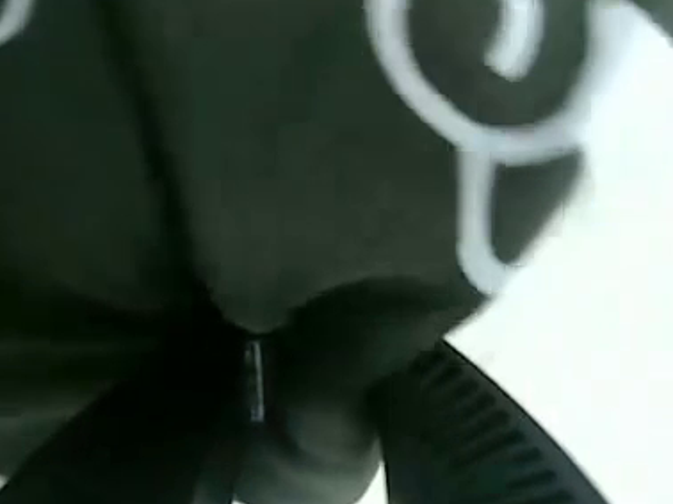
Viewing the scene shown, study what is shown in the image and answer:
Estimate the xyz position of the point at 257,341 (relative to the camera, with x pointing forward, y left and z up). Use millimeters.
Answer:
(122, 12, -13)

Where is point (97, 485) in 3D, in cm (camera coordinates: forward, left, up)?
(9.2, 2.7, -2.6)

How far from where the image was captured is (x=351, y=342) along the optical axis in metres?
0.118

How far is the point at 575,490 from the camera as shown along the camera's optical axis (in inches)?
3.63

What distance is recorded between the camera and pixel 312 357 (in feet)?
0.396

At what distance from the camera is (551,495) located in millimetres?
91

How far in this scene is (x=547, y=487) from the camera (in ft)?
0.305

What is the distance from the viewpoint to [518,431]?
10.3 cm

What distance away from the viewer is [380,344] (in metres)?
0.117

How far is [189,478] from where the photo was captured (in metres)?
0.094

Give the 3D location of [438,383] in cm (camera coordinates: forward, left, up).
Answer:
(11.3, -1.4, -1.8)

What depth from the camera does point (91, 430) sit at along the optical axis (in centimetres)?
10.2
